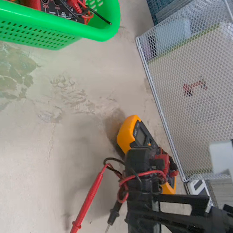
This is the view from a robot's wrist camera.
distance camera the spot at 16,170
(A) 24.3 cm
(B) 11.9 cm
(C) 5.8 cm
(A)
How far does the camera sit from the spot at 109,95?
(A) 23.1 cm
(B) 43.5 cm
(B)
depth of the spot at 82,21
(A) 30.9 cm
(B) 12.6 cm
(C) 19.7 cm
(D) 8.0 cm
(A)
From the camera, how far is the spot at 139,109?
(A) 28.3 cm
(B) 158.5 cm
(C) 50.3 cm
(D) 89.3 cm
(C)
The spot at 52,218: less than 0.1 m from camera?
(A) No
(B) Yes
(A)
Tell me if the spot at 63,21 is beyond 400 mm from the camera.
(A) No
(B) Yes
(A)
